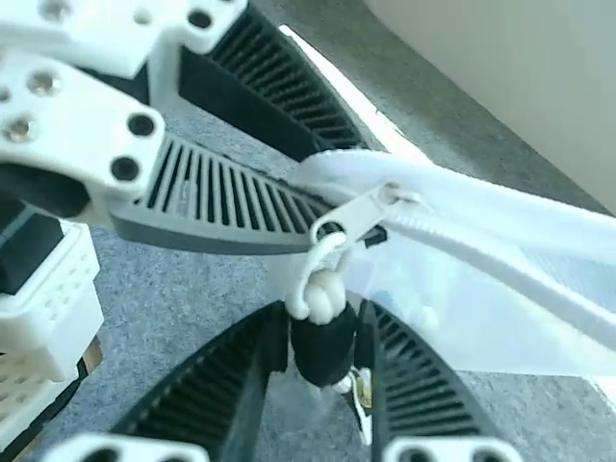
Q: Depth estimate for the spot at (349, 445), please. I need it in millimetres. Answer in JSON.
A: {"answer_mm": 253}
Q: what is distance of the spot at (383, 170) to the camera
I need it in millimetres. Answer in JSON.
A: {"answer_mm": 102}
Q: Can you tell how far the spot at (252, 107) is from the camera? I need it in millimetres. Answer in JSON.
A: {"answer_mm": 109}
Q: Now determine: the spot at (275, 345) or the spot at (562, 167), which is farther from the camera? Answer in JSON.
A: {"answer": "spot at (562, 167)"}
Q: Estimate how far from the lens the spot at (542, 287) is. I need it in millimetres. Answer in JSON.
A: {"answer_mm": 99}
Q: How much distance separates the camera from the spot at (220, 53)? I need it in millimetres. Answer in JSON.
A: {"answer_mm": 103}
Q: Could you work out the distance between the spot at (562, 167) and the spot at (275, 345)? I need it in millimetres. Answer in JSON.
A: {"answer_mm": 504}
